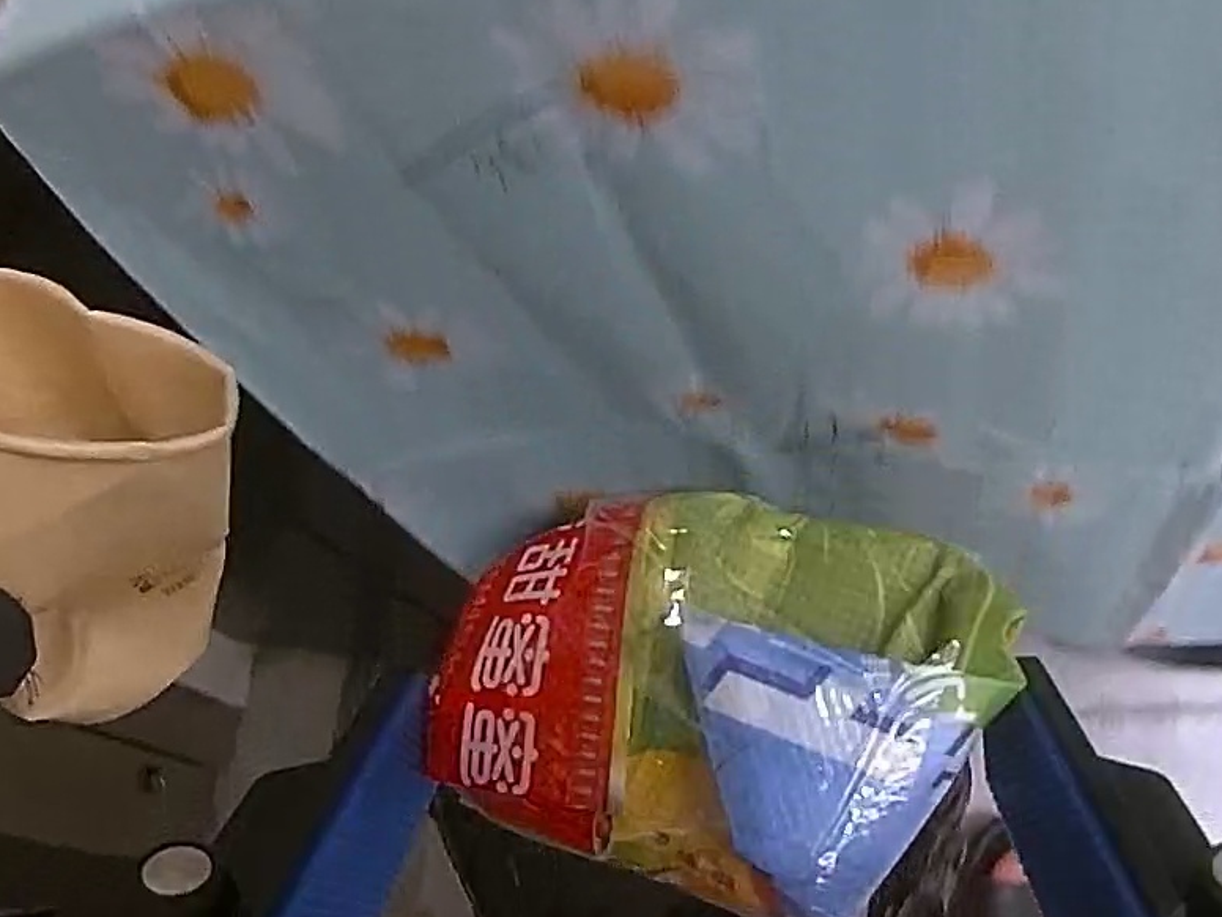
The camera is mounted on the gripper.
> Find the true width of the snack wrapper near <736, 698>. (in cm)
4.4 centimeters
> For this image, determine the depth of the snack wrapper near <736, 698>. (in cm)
10.1 centimeters
